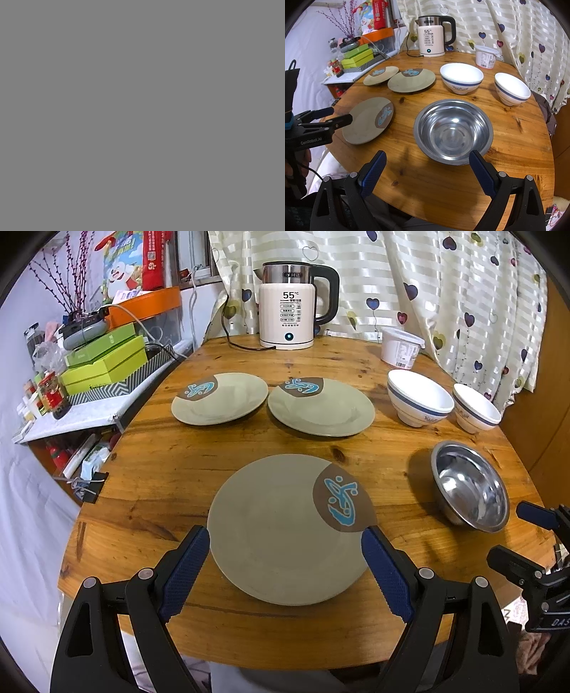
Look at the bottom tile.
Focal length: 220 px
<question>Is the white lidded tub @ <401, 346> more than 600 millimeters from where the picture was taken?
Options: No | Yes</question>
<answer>No</answer>
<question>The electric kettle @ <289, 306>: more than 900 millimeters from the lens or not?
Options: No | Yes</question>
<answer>No</answer>
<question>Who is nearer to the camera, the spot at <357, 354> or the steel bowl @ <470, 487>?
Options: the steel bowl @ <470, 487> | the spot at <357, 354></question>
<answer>the steel bowl @ <470, 487></answer>
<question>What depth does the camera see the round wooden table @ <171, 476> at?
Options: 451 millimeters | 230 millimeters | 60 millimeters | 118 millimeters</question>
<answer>230 millimeters</answer>
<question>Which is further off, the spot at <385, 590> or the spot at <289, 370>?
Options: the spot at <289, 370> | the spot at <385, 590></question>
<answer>the spot at <289, 370></answer>
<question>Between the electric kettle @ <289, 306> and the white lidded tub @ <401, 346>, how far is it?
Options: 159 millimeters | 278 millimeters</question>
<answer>278 millimeters</answer>
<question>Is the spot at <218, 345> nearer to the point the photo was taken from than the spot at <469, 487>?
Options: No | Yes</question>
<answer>No</answer>
